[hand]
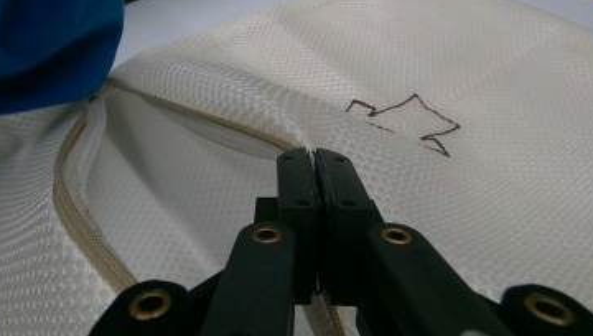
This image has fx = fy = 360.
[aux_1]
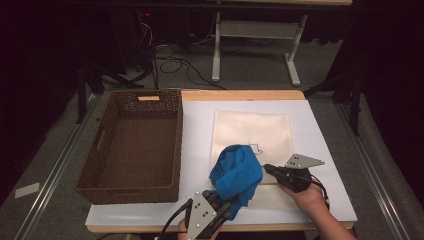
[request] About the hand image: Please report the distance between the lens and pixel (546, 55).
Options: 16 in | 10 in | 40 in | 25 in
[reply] 10 in
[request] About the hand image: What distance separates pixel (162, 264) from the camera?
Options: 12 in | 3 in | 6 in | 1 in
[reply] 6 in
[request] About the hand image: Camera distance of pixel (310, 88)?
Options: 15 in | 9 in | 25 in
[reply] 9 in
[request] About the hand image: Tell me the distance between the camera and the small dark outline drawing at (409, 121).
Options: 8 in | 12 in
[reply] 8 in
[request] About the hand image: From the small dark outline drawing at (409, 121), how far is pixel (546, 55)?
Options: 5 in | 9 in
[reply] 5 in
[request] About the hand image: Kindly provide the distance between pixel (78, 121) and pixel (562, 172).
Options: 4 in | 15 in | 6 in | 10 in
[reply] 10 in
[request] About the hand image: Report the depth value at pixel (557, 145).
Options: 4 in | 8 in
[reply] 8 in
